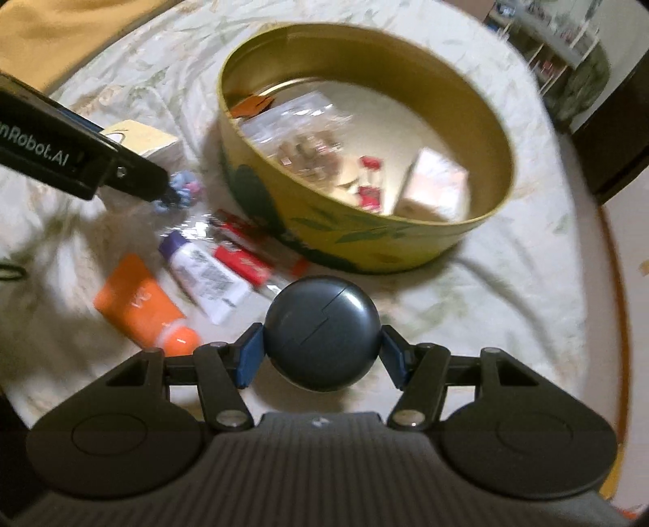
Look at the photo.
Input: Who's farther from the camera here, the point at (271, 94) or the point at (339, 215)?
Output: the point at (271, 94)
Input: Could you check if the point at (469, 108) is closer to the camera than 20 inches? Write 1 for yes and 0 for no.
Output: 1
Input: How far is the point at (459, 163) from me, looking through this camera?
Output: 12.3 inches
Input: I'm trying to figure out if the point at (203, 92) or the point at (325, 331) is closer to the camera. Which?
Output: the point at (325, 331)
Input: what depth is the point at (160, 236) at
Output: 8.3 inches
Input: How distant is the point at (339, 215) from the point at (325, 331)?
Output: 3.0 inches
